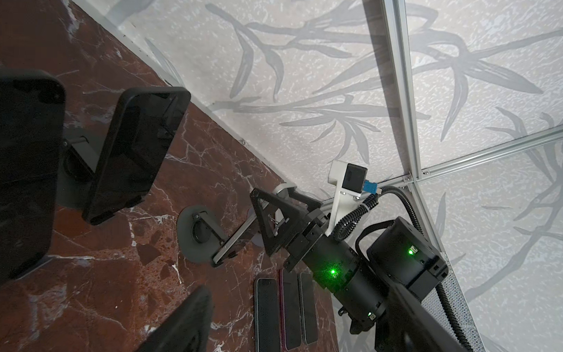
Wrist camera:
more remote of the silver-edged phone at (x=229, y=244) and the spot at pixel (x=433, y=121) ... spot at pixel (x=433, y=121)
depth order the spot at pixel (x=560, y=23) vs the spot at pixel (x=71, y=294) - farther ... spot at pixel (x=560, y=23)
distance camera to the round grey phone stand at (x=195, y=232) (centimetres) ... 38
